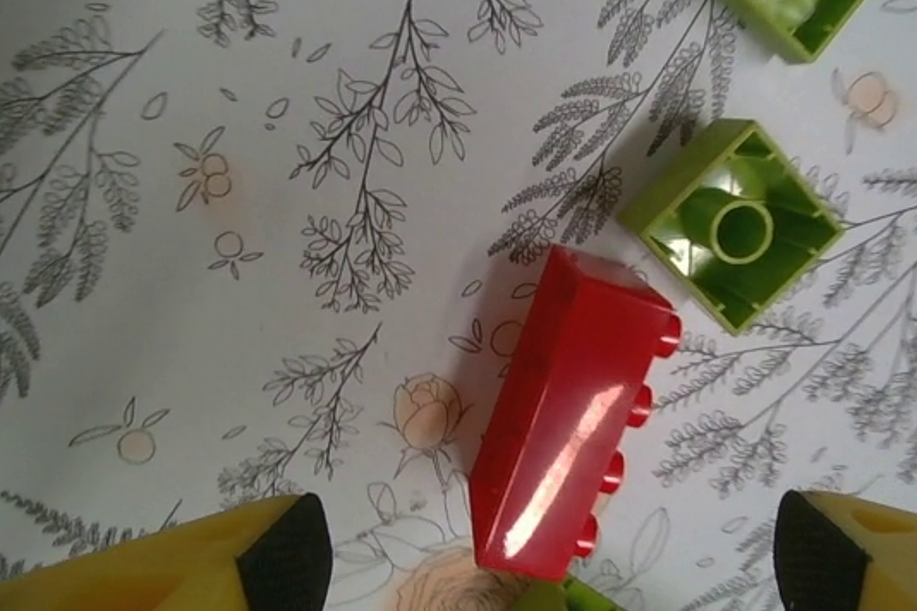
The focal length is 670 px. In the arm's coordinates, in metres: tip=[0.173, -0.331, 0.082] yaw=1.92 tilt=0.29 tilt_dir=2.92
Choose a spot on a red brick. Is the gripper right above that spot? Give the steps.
Red brick: pixel (567, 414)
Going straight down, the gripper lands at: (518, 414)
Gap right in the picture ≈ 0.010 m
Gap up in the picture ≈ 0.001 m
Picture right, in the arm's axes = (cos(yaw), sin(yaw)) = (cos(1.92), sin(1.92)) = (-0.342, 0.940)
Picture up, in the arm's axes = (-sin(yaw), cos(yaw)) = (-0.940, -0.342)
Move = gap right * picture right + gap up * picture up = 0.010 * (-0.342, 0.940) + 0.001 * (-0.940, -0.342) = (-0.004, 0.009) m
Target = tip + move = (0.173, -0.331) + (-0.004, 0.009) = (0.169, -0.322) m
Length of the move = sqrt((-0.004)^2 + 0.009^2) = 0.010 m
Lined up (within 0.02 m)? 0.010 < 0.02, so yes
